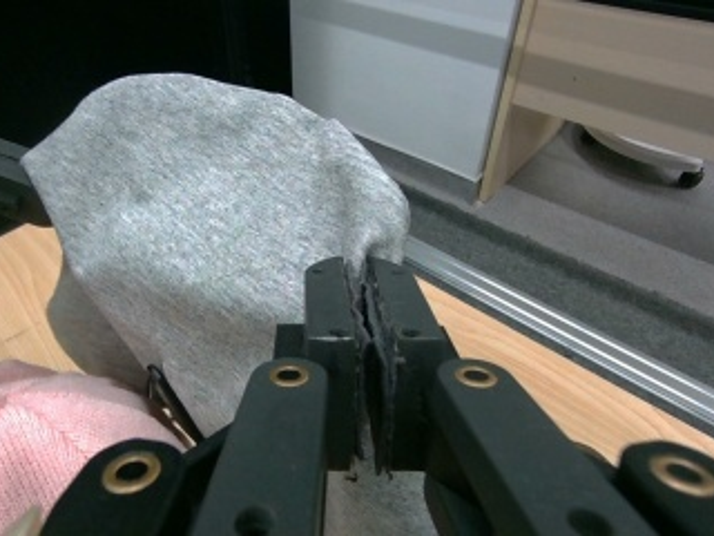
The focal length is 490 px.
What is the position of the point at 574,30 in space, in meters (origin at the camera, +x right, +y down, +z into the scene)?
(0.483, -0.532, 1.123)

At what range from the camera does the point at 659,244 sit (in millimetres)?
1381

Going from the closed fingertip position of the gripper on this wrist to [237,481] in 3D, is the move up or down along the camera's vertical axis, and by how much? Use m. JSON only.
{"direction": "down", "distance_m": 0.016}

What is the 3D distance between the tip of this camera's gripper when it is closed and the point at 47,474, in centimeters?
10.2

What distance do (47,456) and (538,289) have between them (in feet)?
4.096

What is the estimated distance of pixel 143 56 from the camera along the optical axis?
53.97 inches

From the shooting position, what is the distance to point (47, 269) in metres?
0.450

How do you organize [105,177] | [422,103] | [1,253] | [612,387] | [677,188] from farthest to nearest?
1. [677,188]
2. [422,103]
3. [1,253]
4. [612,387]
5. [105,177]

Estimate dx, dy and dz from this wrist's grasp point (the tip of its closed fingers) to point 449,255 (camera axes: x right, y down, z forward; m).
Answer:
(0.248, -0.040, 1.224)

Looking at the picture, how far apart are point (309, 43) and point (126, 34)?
566 millimetres

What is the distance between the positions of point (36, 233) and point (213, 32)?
107.9cm

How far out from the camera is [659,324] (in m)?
1.178

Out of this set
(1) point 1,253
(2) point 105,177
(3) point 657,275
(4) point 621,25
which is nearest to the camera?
(2) point 105,177

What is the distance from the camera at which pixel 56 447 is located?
13.1cm

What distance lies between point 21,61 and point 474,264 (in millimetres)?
1256

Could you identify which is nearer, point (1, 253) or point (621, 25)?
point (1, 253)

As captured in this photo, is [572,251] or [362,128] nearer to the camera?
[572,251]

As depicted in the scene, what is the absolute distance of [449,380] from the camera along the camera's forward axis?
0.069m

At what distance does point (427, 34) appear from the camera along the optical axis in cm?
130.7

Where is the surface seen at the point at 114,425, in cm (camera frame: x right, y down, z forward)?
(-7.7, 5.0, 14.7)

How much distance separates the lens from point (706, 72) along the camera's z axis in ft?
3.354

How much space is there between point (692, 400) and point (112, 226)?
1.195 meters

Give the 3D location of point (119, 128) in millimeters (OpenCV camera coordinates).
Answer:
(-86, -50, 168)

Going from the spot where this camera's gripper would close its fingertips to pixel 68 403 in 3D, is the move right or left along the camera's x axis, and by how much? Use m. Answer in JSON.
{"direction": "left", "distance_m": 0.090}

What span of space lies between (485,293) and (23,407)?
1.181m

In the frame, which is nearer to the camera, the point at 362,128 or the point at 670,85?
the point at 670,85

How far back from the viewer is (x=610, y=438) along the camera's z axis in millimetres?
346
